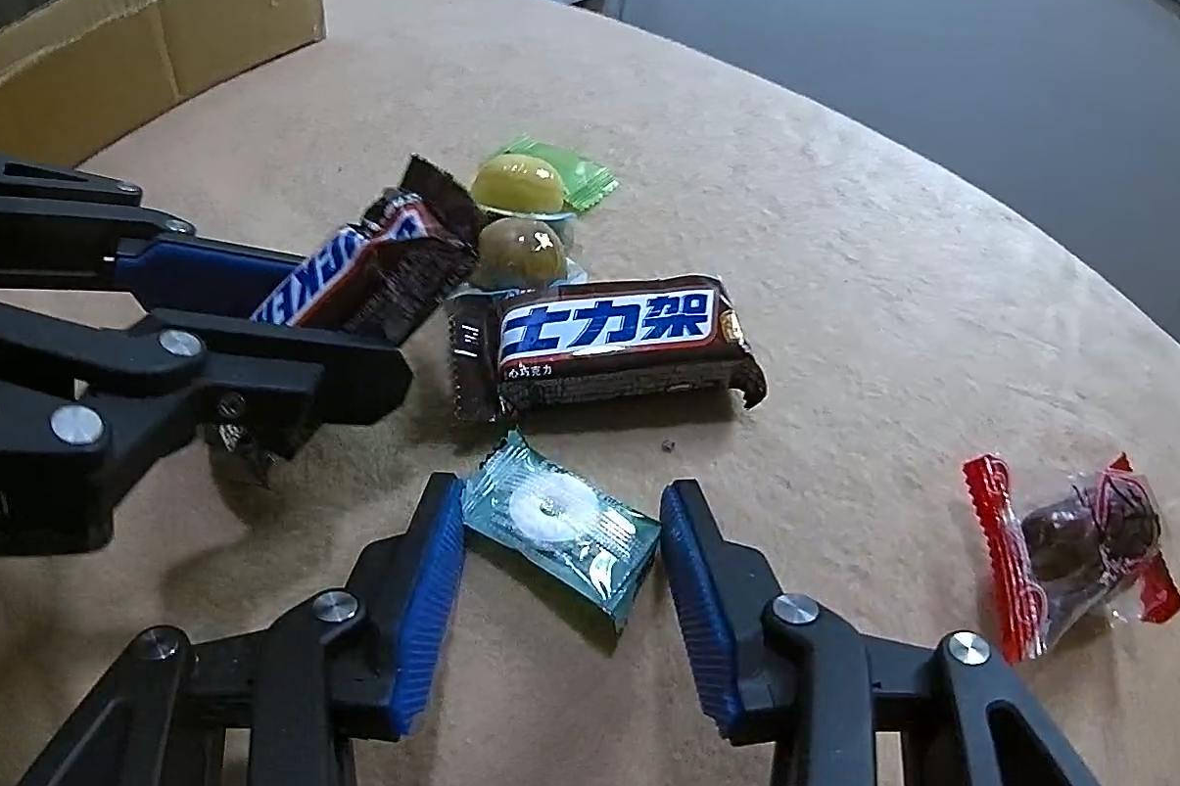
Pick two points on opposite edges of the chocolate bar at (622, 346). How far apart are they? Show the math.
Physical size ≈ 7.3 cm
Edge pixels: (451, 357), (744, 339)
Apparent size = √((744 - 451)² + (357 - 339)²) = 294 px
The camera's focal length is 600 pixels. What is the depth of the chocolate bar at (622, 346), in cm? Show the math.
Distance from the camera = focal length · physical size / apparent size = 600 · 7.3 / 294 = 14.9 cm
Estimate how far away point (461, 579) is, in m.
0.12
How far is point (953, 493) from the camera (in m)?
0.14
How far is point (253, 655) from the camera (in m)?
0.07
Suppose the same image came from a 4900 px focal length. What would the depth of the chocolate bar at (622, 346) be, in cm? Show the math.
Distance from the camera = focal length · physical size / apparent size = 4900 · 7.3 / 294 = 121.7 cm
